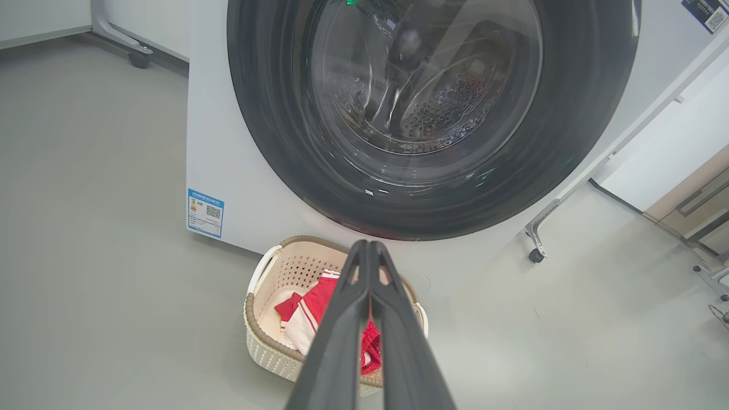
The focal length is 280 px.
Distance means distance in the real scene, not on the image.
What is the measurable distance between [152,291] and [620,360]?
1.325 metres

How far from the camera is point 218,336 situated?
0.448 metres

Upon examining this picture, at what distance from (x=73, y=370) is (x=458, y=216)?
55.7 cm

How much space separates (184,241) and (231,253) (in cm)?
9.0

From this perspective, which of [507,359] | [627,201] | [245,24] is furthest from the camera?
[627,201]

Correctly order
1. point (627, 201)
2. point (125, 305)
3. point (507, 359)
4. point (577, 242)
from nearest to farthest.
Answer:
point (125, 305)
point (507, 359)
point (577, 242)
point (627, 201)

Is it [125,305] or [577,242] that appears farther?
[577,242]

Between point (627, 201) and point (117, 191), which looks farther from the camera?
point (627, 201)

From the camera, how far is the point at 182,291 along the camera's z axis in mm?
473

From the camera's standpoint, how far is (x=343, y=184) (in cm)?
41.0

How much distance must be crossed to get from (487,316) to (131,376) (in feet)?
2.521

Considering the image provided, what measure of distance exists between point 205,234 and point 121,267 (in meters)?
0.139

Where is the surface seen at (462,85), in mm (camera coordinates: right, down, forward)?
(132, -156, 373)

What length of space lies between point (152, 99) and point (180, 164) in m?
0.296

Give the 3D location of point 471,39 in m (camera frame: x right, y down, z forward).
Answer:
(0.132, -0.199, 0.337)

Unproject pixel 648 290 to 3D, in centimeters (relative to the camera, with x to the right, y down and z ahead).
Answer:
(151.4, 46.9, 142.0)

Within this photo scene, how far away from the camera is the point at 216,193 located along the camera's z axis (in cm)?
48.1

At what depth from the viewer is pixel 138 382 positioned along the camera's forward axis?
0.363 m

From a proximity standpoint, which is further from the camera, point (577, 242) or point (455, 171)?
point (577, 242)

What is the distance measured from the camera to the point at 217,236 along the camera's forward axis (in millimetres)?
547

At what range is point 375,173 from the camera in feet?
1.428

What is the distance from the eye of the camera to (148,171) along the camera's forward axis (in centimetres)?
61.8

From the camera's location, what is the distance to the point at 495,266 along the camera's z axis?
0.960m
